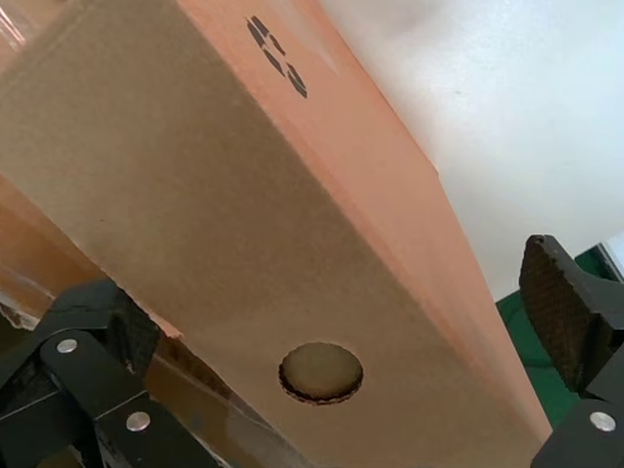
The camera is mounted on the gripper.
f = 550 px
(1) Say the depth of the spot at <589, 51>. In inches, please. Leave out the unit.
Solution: 13.0
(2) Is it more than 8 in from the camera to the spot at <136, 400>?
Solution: Nope
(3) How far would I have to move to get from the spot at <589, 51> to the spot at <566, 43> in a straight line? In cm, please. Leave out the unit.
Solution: 1.6
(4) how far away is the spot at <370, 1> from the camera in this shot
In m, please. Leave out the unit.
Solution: 0.312
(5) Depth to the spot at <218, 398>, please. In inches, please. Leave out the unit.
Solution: 9.2
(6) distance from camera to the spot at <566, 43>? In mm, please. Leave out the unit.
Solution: 327
